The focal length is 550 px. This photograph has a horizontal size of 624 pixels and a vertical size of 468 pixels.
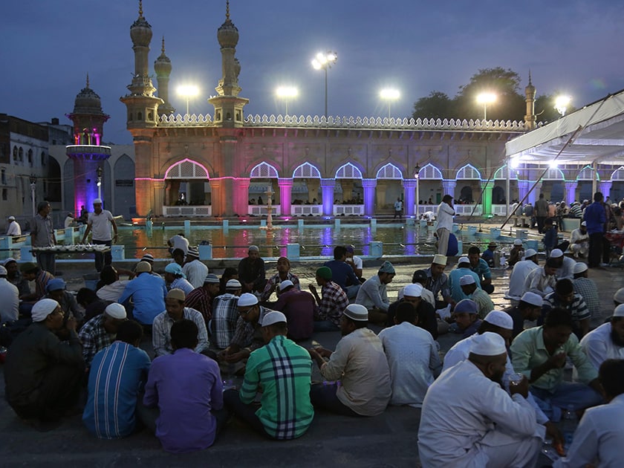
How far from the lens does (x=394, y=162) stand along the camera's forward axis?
105 feet

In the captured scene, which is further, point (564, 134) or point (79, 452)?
point (564, 134)

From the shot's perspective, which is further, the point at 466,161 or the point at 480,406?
the point at 466,161

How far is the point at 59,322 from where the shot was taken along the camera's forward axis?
14.1ft

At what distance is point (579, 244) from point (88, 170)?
32.0 metres

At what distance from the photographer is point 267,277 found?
1156 cm

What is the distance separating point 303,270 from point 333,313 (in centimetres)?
544

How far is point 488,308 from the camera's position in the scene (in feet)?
20.3

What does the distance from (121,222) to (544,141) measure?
20.8 metres

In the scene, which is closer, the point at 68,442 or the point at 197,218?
the point at 68,442

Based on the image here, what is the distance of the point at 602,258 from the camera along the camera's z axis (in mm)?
11954

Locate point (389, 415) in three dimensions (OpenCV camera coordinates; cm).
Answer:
(60, 141, 428)

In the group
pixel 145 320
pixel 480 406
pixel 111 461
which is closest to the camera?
pixel 480 406

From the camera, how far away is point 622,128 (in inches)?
525

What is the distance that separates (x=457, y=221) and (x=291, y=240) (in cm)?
1281

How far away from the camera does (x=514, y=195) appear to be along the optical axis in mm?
33986

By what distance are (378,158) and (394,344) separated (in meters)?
28.4

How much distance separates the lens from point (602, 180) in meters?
32.4

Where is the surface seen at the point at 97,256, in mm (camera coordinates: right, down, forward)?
(-4139, 437, 10627)

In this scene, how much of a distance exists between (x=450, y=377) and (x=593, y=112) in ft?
36.4

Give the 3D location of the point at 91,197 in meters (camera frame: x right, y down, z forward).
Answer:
(-14.73, -2.46, 36.79)

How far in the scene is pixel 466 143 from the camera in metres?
32.4

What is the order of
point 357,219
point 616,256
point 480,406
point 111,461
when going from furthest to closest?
point 357,219 → point 616,256 → point 111,461 → point 480,406
